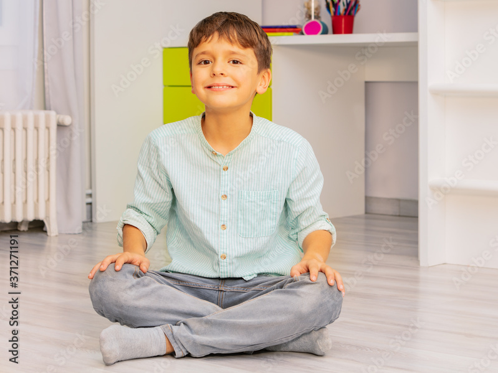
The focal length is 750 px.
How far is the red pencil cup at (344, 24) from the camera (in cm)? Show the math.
Endpoints: (331, 24), (353, 24)
True span ≈ 8.6 cm
Apparent span = 353 − 331 = 22 px
Depth = focal length × true span / apparent span = 750 × 8.6 / 22 = 293.2 cm
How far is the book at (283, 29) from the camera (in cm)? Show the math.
Endpoints: (262, 29), (301, 29)
True span ≈ 15.4 cm
Apparent span = 301 − 262 = 39 px
Depth = focal length × true span / apparent span = 750 × 15.4 / 39 = 296.2 cm
